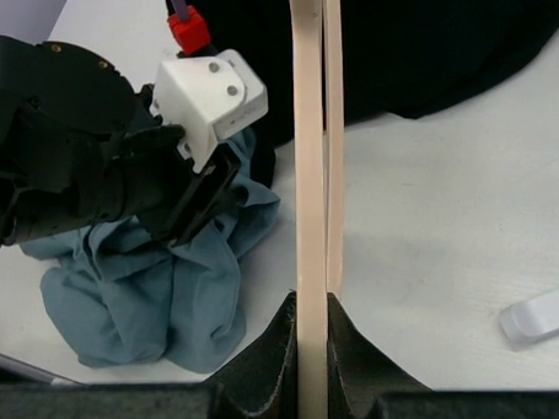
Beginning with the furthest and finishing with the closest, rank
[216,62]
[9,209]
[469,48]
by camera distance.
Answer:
1. [469,48]
2. [216,62]
3. [9,209]

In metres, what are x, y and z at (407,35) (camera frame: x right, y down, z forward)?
(0.121, -0.165, 0.457)

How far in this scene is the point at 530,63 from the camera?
0.464 m

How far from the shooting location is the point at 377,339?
42.5 cm

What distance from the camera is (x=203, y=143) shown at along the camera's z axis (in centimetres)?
31.0

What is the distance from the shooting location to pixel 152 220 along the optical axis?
367 millimetres

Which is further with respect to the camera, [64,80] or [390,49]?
[390,49]

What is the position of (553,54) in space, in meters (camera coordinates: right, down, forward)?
(0.267, -0.152, 0.457)

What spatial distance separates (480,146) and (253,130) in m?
0.234

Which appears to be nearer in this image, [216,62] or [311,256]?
[311,256]

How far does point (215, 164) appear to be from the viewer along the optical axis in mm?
343

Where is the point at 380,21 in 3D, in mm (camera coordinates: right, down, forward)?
(95, -177, 459)

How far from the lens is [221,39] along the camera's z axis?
1.499 ft

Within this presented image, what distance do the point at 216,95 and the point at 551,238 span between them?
0.299m

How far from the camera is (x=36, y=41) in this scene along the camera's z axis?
3.058ft

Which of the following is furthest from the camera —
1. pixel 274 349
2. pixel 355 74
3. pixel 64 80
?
pixel 355 74

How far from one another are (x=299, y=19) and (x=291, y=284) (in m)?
0.386

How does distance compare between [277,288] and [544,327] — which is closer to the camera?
[544,327]

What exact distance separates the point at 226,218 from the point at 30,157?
0.236 m

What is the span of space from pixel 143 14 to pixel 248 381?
822 mm

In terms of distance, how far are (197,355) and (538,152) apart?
0.375m

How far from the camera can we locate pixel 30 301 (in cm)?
64.8

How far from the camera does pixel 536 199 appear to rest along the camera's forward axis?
41.1 centimetres
